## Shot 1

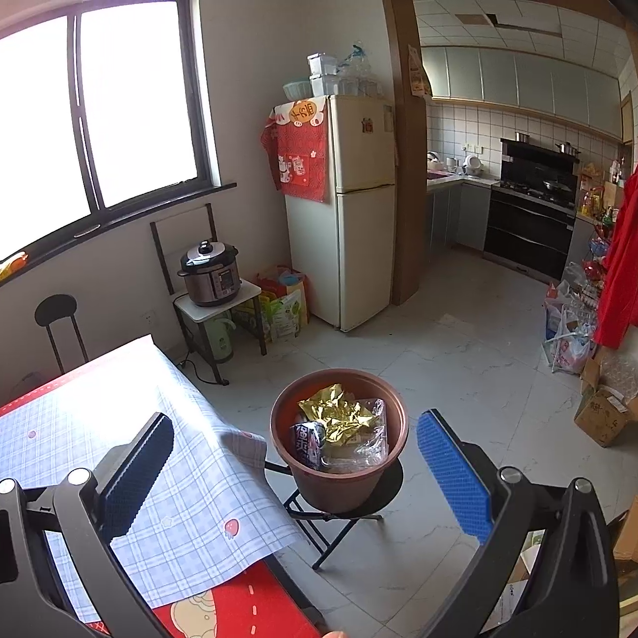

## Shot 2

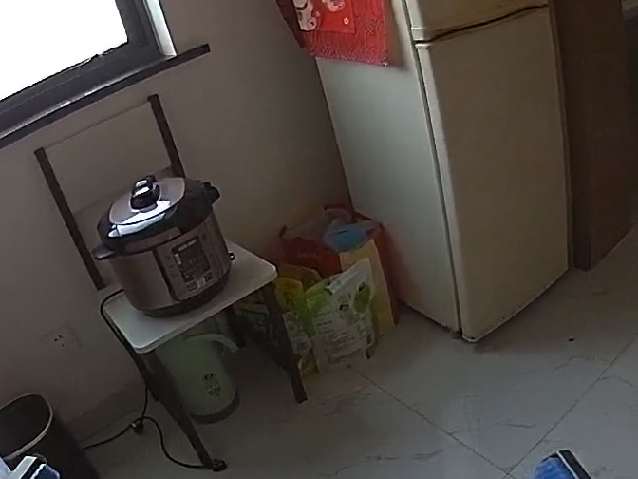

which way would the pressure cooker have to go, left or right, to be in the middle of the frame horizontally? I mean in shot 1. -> right
